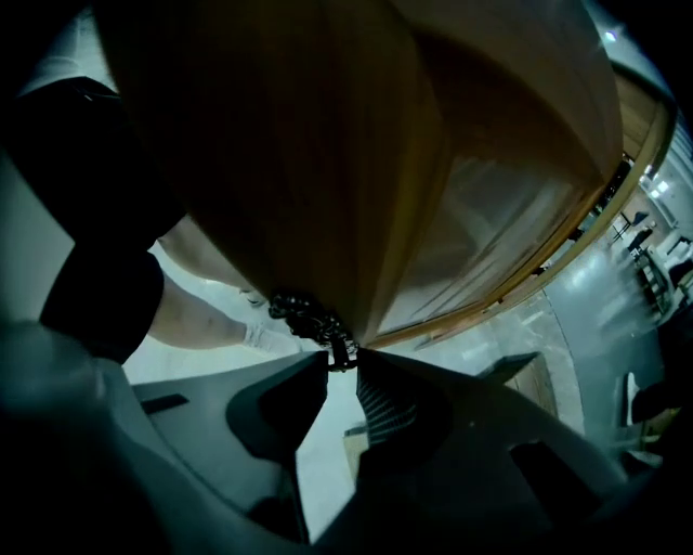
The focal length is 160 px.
### what is distance of point column 374, row 415 to the camera
I need it in mm. No need to be exact.
77

